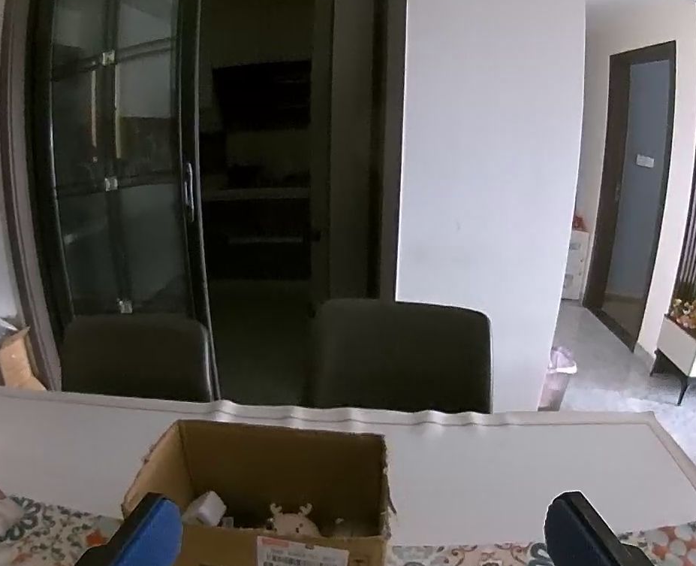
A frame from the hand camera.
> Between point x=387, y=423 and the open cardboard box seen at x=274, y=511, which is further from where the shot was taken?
Point x=387, y=423 is further.
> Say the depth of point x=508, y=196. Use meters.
Estimated at 1.454m.
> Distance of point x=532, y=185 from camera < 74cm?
no
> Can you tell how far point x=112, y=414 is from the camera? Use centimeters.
72.9cm.
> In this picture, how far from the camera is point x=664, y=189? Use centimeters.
About 236.1cm.
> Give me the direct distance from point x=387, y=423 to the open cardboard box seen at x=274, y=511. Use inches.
Straight line: 11.5in.
